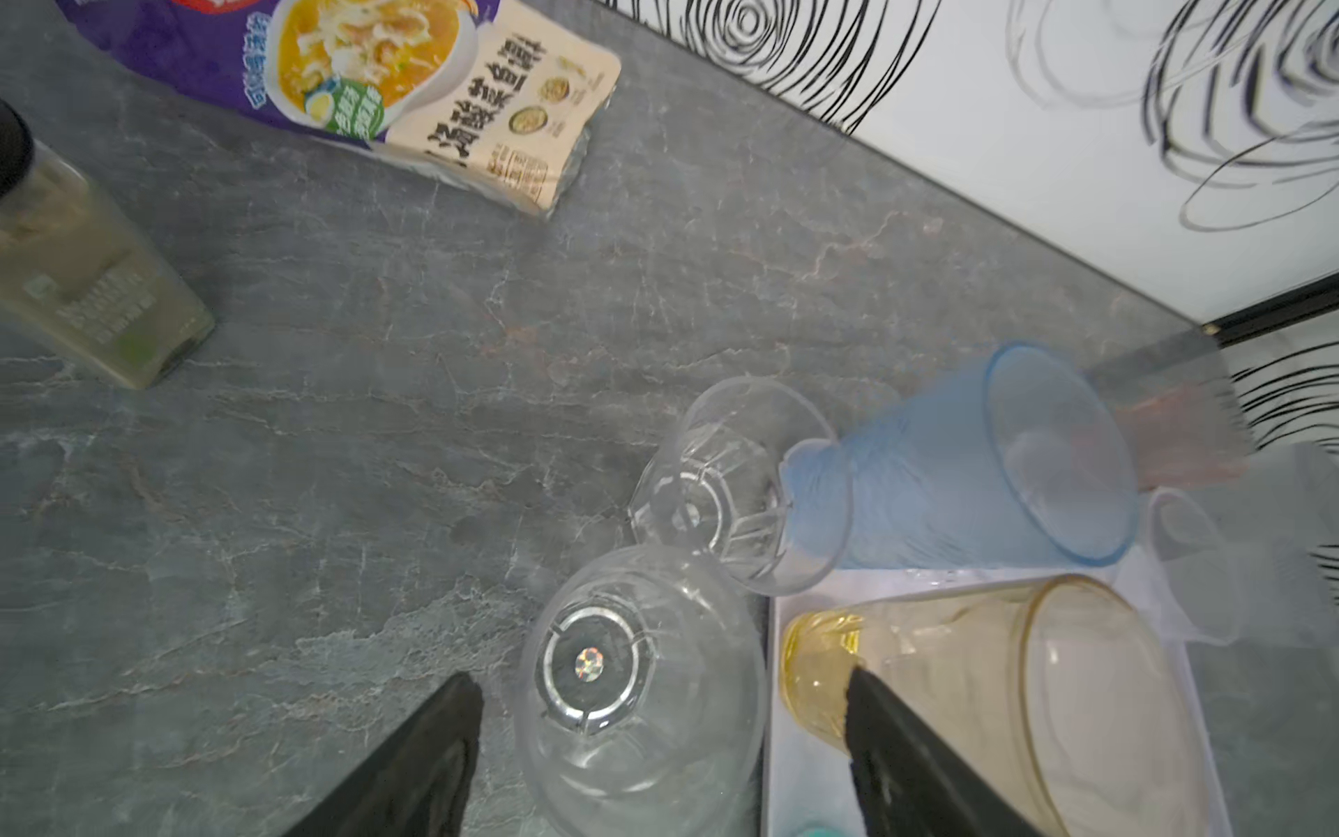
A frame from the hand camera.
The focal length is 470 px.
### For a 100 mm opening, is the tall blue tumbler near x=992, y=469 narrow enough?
yes

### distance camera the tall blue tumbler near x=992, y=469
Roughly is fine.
Approximately 16 cm.

